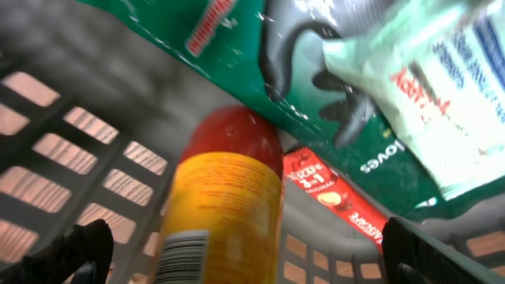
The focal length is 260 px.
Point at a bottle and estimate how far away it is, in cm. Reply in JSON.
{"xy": [218, 244], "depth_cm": 9.1}
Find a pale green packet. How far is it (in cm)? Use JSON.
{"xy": [427, 61], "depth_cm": 9.6}
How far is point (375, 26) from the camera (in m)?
0.101
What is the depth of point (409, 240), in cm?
8.0
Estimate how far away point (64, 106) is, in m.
0.141
